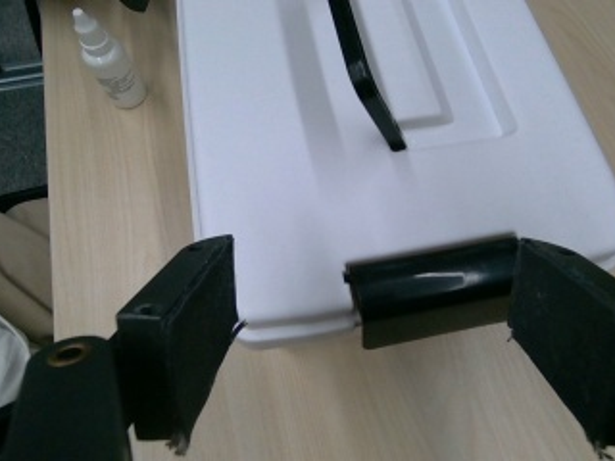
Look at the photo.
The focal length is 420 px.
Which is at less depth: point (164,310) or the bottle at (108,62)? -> Point (164,310)
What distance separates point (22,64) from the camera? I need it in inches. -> Approximately 46.8 in
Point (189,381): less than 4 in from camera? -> Yes
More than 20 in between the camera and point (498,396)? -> No
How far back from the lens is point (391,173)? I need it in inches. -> Approximately 6.6 in
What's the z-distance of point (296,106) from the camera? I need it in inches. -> Approximately 7.1 in
